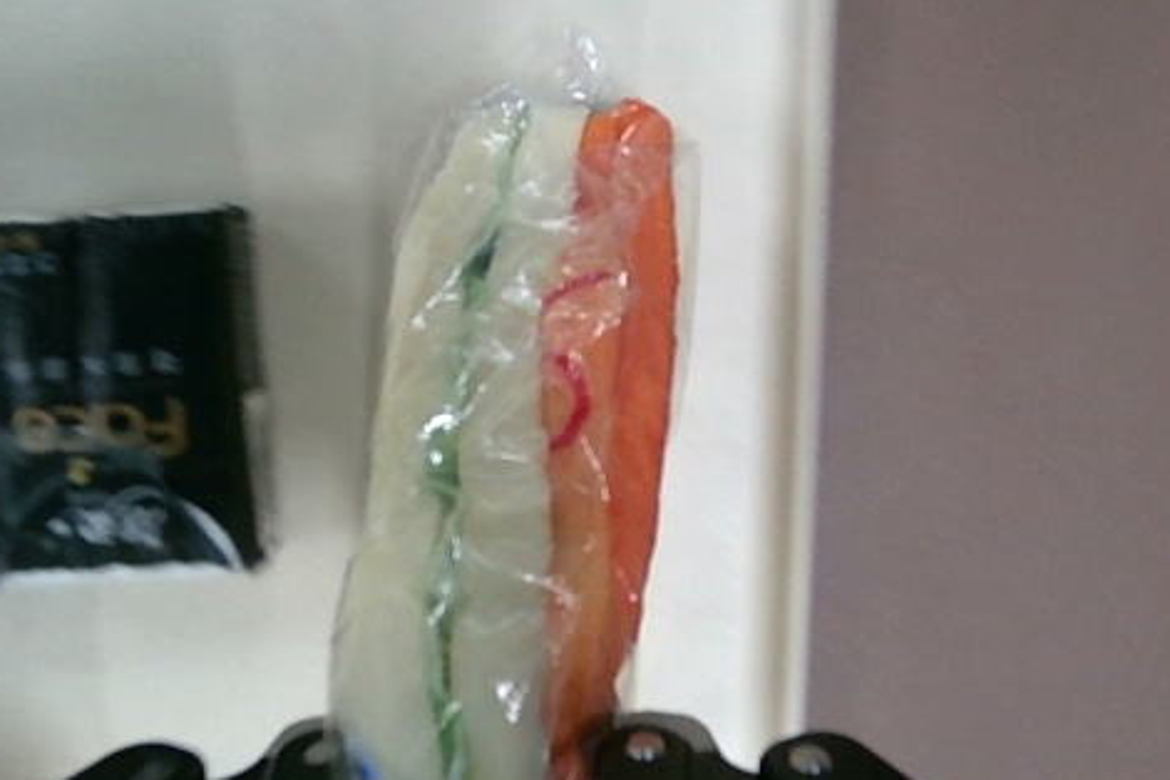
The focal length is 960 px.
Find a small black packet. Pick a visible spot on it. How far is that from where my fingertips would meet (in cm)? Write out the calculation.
Where the fingertips would meet: at (512, 665), depth ≈ 15.5 cm
Small black packet: at (110, 366), depth ≈ 18.0 cm
Ahead = object depth - fingertip depth = 18.0 - 15.5 = 2.5 cm
Right of the fingertips ≈ -7.7 cm
Down from the fingertips ≈ -4.8 cm
Total distance = √(ahead² + right² + down²) = √(2.5² + (-7.7)² + (-4.8)²) = 9.4 cm
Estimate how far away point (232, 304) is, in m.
0.185
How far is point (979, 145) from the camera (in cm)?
22.5
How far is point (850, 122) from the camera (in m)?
0.221
